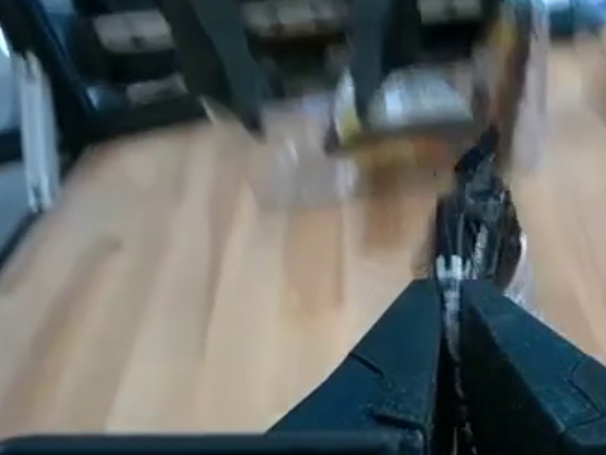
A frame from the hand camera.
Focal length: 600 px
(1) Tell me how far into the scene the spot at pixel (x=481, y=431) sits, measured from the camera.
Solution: Depth: 8.7 centimetres.
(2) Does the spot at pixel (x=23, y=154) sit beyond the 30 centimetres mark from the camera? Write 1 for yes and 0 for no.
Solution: 1
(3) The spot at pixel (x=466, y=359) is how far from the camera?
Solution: It's about 9.4 centimetres away.
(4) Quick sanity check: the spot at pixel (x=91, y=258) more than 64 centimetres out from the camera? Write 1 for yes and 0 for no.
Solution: 0
